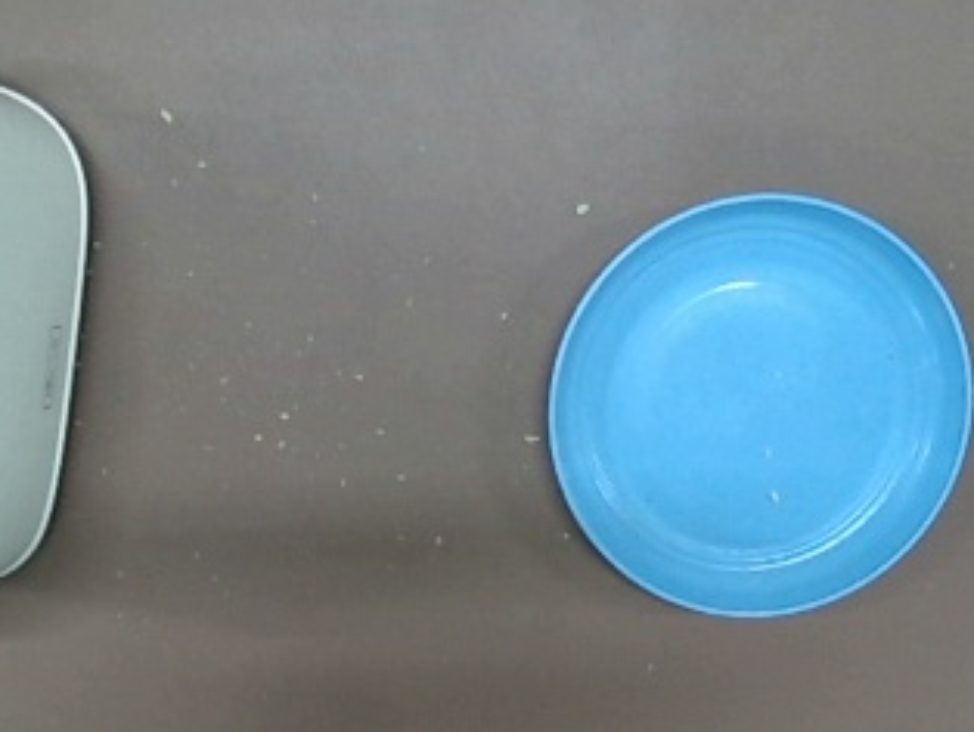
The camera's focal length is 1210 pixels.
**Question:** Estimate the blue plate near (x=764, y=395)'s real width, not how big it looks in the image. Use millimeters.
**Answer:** 198 millimeters

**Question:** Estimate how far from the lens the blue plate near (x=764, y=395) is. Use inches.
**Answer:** 22.7 inches

